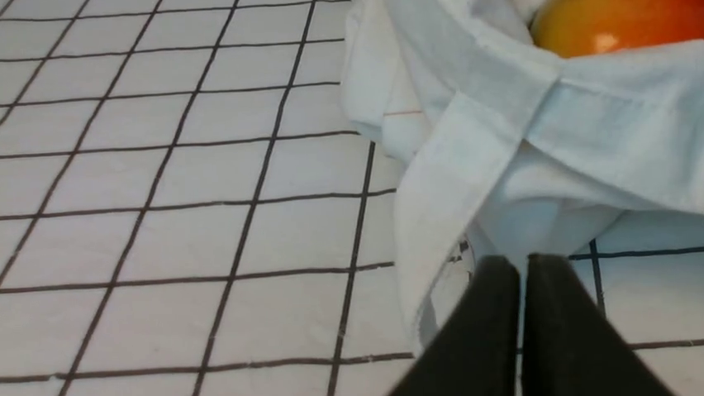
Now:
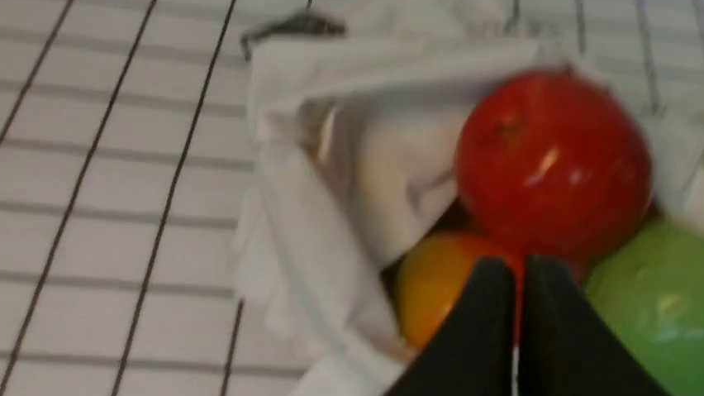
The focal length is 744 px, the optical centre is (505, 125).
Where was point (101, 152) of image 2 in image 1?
[205, 91]
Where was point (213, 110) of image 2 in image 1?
[316, 42]
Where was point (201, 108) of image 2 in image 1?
[303, 45]
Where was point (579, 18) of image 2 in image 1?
out of view
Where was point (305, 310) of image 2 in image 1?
[423, 28]
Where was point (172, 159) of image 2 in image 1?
[279, 84]
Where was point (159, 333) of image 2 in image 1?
[276, 231]
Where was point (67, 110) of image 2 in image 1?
[170, 65]
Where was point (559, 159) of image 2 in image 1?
out of view
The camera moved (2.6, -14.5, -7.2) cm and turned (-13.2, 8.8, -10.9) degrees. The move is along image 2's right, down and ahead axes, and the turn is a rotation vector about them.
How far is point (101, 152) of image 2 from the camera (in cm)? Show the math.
Match in image 1: (205, 91)
Lens distortion: small
Without the rotation = (205, 91) rotated by (13.2, -8.8, 10.9) degrees = (74, -172)
Disparity in y = -172 - 152 = -324 px
Pixels from centre = -172 - 125 = -297 px
Depth = (focal length * move down - pixels from centre * move ahead) / disparity = (744 * (-14.5) - (-297) * (-7.2)) / (-324) = (-10788 - 2138.4) / (-324) = -12926.4 / (-324) = 39.9 cm
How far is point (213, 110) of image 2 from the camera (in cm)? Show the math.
Match in image 1: (316, 42)
Lens distortion: small
Without the rotation = (316, 42) rotated by (13.2, -8.8, 10.9) degrees = (212, -199)
Disparity in y = -199 - 110 = -309 px
Pixels from centre = -199 - 125 = -324 px
Depth = (focal length * move down - pixels from centre * move ahead) / disparity = (744 * (-14.5) - (-324) * (-7.2)) / (-309) = (-10788 - 2332.8) / (-309) = -13120.8 / (-309) = 42.5 cm
